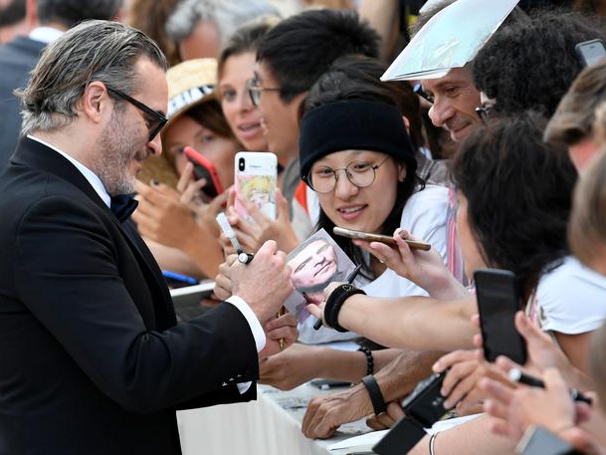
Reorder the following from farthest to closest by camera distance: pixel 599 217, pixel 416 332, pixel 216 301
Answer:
pixel 216 301 > pixel 416 332 > pixel 599 217

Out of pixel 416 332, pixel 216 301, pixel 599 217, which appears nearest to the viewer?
pixel 599 217

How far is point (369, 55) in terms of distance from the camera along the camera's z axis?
8446 millimetres

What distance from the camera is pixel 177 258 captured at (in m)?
9.76

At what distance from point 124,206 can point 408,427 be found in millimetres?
1729

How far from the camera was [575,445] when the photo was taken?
333 cm

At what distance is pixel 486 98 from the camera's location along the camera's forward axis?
5673 mm

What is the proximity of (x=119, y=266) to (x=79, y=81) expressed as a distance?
511mm

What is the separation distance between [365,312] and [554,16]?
92 centimetres

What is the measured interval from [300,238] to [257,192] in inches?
43.1

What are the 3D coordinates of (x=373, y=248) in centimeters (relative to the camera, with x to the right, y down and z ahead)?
(17, 5, 534)

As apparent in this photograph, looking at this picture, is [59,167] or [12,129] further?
[12,129]

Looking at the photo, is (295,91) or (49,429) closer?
(49,429)

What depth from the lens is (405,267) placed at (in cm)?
541

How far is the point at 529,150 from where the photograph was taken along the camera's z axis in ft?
15.1

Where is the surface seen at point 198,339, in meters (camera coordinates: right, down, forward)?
(-0.25, 0.26, 5.28)

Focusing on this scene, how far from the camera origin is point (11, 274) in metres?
5.20

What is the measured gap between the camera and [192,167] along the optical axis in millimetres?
9132

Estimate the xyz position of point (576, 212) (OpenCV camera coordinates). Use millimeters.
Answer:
(424, -23, 3464)

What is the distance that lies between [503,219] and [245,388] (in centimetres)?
178

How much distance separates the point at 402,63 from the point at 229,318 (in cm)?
75

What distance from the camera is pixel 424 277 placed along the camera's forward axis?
17.8 ft

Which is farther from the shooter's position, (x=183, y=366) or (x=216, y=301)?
(x=216, y=301)
